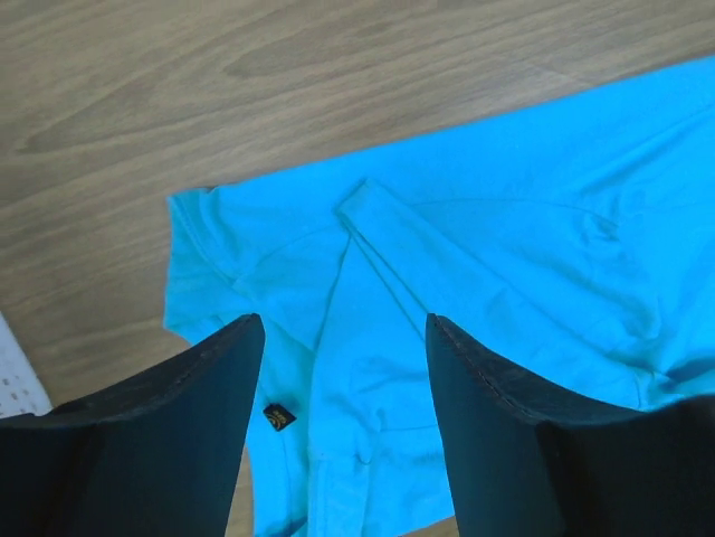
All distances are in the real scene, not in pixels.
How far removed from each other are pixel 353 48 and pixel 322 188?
2.89 inches

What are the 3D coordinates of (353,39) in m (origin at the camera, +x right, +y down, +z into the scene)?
(-0.004, -0.121, 0.224)

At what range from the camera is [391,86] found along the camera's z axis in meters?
0.229

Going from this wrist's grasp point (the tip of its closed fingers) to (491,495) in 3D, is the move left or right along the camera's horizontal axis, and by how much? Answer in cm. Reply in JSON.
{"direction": "right", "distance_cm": 3.1}

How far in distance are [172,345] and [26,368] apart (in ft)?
0.289

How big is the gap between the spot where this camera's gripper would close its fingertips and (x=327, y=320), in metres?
0.097

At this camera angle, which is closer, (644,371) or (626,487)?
(626,487)

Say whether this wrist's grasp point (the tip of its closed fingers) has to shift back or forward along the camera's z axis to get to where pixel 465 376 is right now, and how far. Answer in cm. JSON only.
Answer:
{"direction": "back", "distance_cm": 4.8}

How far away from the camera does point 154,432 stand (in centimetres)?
7.6

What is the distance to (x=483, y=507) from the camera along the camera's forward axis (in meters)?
0.090

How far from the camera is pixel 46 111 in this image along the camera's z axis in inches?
9.12

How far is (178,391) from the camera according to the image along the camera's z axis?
86mm

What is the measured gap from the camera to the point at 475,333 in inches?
9.73

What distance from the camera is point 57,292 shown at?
25.2cm

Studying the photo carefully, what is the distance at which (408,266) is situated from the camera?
0.787 feet

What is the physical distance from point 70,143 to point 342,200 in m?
0.151

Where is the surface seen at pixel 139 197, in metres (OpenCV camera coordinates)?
(-0.123, -0.043, 0.241)

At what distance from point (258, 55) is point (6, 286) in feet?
0.646

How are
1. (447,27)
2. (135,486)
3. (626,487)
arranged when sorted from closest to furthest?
(626,487) → (135,486) → (447,27)

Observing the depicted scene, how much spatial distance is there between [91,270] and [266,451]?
5.86 inches

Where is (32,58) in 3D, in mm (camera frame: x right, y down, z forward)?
(-171, -113, 226)

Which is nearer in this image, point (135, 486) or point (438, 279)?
point (135, 486)

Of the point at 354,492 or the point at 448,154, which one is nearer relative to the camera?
the point at 448,154

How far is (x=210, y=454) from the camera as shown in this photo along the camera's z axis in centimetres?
10.3

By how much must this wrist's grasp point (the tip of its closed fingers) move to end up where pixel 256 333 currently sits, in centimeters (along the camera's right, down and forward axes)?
(-3.0, 0.4, 0.1)

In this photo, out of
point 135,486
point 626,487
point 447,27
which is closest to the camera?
point 626,487

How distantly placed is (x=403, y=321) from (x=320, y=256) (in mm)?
59
